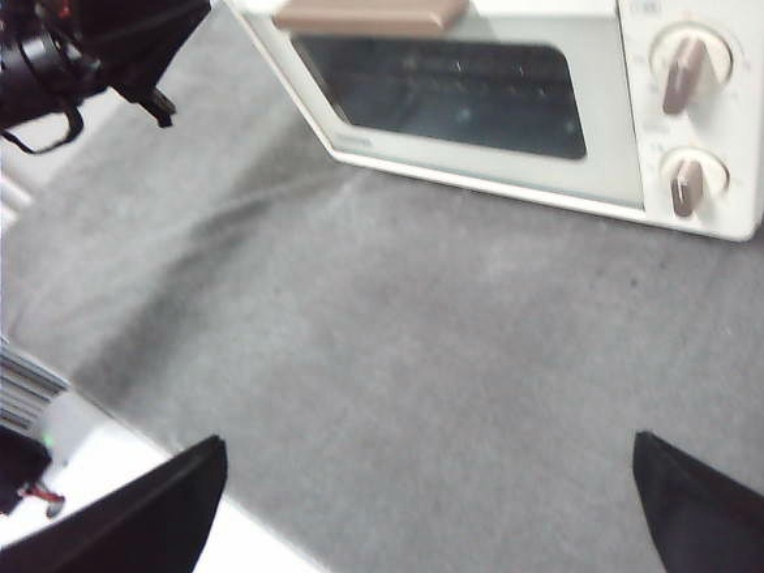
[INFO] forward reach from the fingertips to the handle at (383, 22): 24.4 centimetres.
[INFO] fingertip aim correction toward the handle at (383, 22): Left: 2.4 centimetres, then up: 10.2 centimetres.
